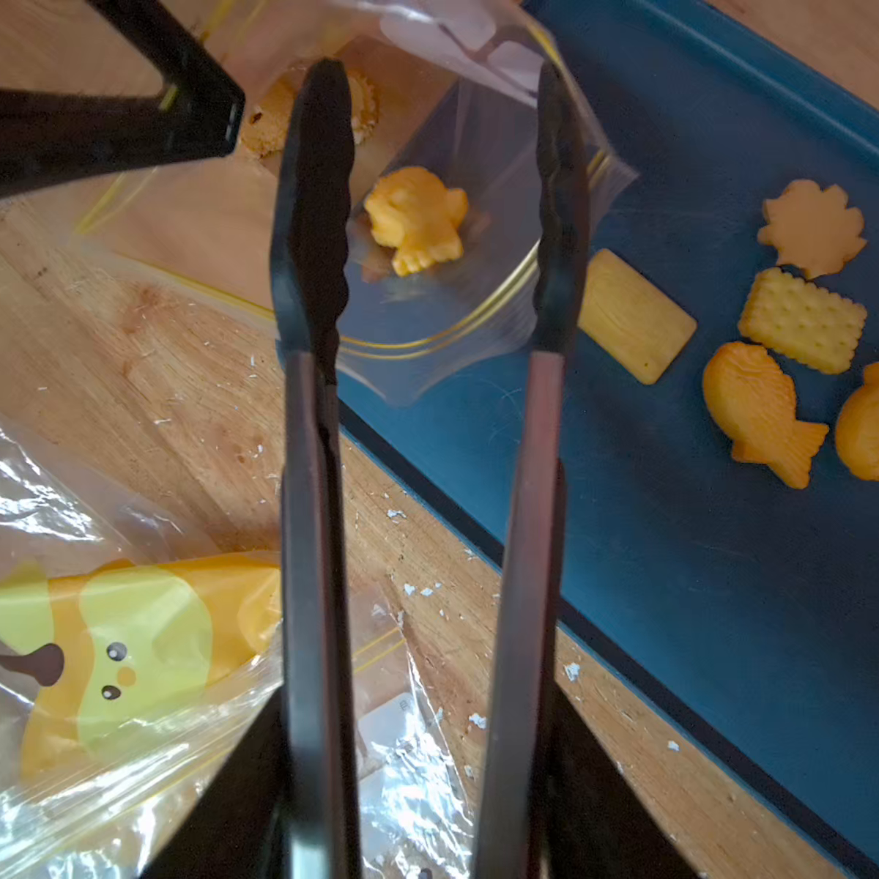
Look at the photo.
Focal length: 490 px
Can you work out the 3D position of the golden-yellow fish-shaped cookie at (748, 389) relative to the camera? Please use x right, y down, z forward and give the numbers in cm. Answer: (14.2, -1.6, 21.1)
